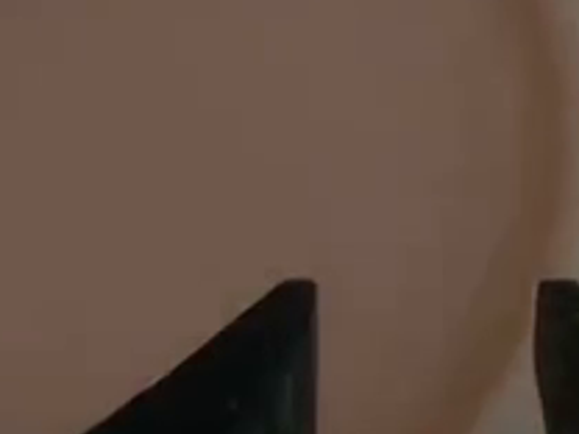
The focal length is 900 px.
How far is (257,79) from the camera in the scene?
17.1 centimetres

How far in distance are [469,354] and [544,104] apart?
0.167 ft

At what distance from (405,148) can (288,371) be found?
9.6 centimetres

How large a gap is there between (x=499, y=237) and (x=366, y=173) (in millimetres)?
28

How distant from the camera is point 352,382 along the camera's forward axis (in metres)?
0.168

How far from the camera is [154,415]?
0.239 ft

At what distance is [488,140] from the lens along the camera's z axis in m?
0.172

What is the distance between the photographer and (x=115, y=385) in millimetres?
165

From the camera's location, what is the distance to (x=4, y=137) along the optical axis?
167 mm

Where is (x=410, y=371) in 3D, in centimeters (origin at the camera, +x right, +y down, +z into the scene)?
(2.3, 2.9, 16.8)

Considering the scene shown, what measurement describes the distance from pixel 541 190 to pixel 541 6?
1.46 inches

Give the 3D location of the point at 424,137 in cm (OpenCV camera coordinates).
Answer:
(2.6, -1.5, 17.2)

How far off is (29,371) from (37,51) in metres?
0.058

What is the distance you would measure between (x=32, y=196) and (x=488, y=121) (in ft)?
0.283

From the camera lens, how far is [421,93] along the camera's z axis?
0.565ft

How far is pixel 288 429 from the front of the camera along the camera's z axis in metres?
0.083

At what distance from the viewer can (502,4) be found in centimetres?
17.4

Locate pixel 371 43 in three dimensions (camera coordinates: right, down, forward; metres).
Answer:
(0.016, -0.034, 0.172)
